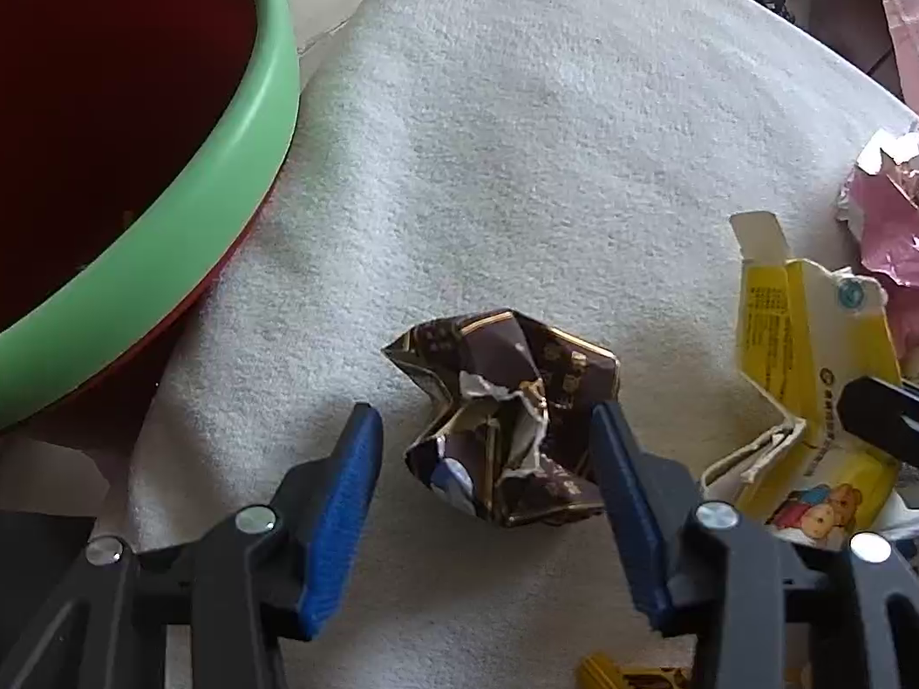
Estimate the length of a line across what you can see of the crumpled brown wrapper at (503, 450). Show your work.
True size ≈ 4.9 cm
Endpoints: (498, 310), (507, 527)
Size in the image = √((507 − 498)² + (527 − 310)²) = 217 px
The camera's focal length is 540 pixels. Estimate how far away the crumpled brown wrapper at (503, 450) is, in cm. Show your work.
Distance = focal length × true size ÷ size in the image = 540 × 4.9 ÷ 217 = 12.2 cm
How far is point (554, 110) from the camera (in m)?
0.199
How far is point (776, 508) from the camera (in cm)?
13.0
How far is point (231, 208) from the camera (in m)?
0.131
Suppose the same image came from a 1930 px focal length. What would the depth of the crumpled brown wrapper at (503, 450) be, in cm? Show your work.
Distance = focal length × true size ÷ size in the image = 1930 × 4.9 ÷ 217 = 43.6 cm
